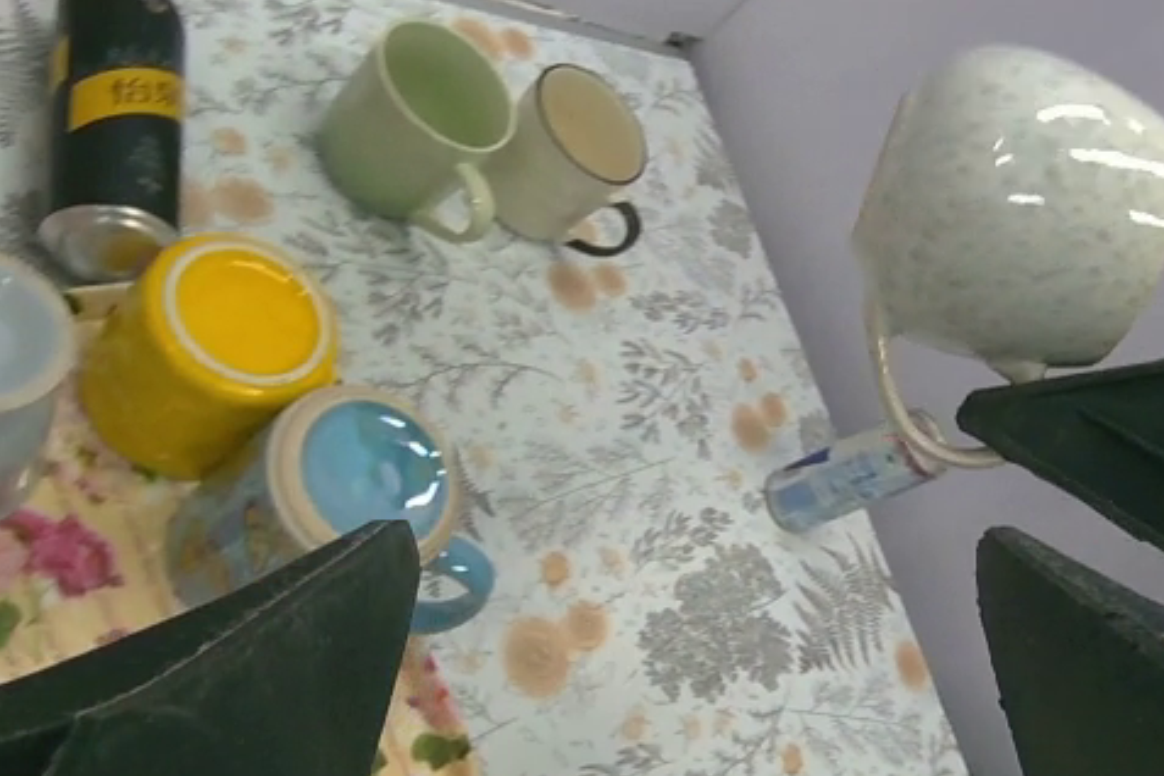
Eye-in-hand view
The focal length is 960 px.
**Camera directions only: what left/right, up/down and forward/back move takes the speckled white mug seen at 1028,196 to the yellow mug seen at 220,335?**
0.290 m left, 0.025 m down and 0.132 m forward

**For the speckled white mug seen at 1028,196 to reach the floral tray seen at 57,582, which depth direction relative to the camera is needed: farther or closer?**
Farther

**Quick check: is the green mug seen at 384,115 too wide for fingers that open to 0.16 m?**
No

**Which horizontal direction does the floral tray seen at 57,582 take toward the green mug seen at 384,115 in this image, right or left?**
Right

**is the green mug seen at 384,115 down or up from the yellow mug seen at 220,335 in the photo? one word answer**
Up

**What depth direction, closer to the camera or farther from it, takes the speckled white mug seen at 1028,196 to the green mug seen at 384,115?**
Farther

**To get the speckled white mug seen at 1028,196 onto the floral tray seen at 57,582, is the required image direction down or up?**
Down

